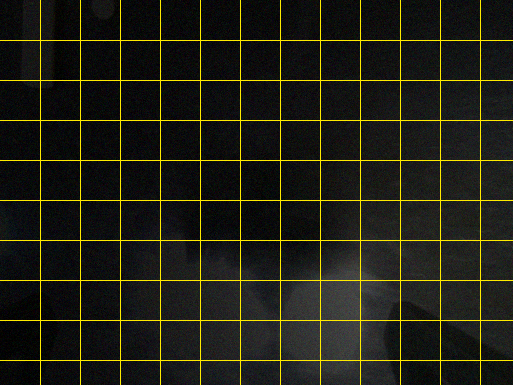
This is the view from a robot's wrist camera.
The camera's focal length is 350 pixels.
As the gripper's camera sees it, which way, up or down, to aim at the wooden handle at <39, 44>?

up

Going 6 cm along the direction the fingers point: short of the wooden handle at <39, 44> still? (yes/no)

yes

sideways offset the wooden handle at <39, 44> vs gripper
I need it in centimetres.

left by 10.1 cm

